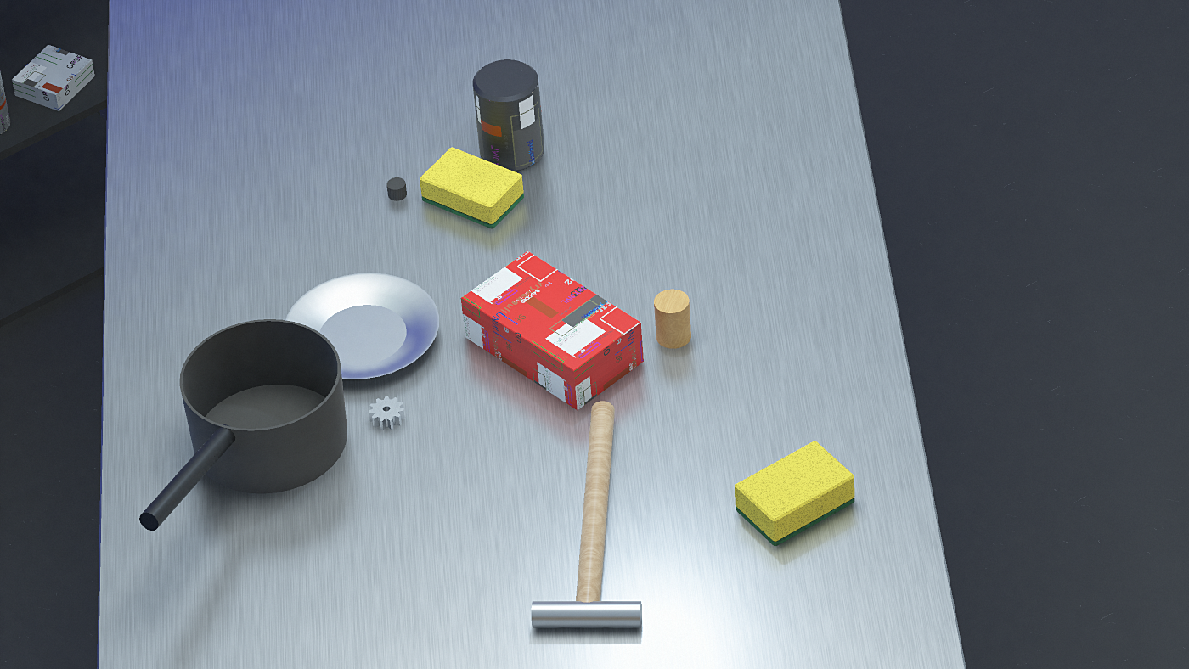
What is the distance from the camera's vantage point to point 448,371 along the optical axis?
451.2cm

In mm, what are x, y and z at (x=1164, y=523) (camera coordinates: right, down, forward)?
(758, 251, 5558)

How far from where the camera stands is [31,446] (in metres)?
5.797

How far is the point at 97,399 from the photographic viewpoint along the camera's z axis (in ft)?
19.221

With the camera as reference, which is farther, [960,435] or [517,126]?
[960,435]

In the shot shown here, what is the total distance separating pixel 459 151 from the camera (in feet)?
15.503

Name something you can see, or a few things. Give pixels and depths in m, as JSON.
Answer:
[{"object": "plate", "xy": [370, 321], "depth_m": 4.572}, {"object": "hammer", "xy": [592, 545], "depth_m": 4.272}]

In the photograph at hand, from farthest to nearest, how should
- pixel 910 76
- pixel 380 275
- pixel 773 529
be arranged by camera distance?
pixel 910 76
pixel 380 275
pixel 773 529

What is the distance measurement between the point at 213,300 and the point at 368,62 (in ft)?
1.417

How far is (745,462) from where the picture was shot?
4.383m

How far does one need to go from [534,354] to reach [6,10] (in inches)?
71.86

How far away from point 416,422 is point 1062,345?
1.604 meters

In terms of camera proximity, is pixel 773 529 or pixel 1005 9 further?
pixel 1005 9

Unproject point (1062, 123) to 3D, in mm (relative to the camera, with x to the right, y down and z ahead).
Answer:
(690, -311, 6168)

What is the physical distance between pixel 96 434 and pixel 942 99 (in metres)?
1.369

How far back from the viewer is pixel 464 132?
480.4 cm

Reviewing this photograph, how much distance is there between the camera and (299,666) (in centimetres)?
420.8

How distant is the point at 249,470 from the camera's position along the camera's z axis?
4369 millimetres
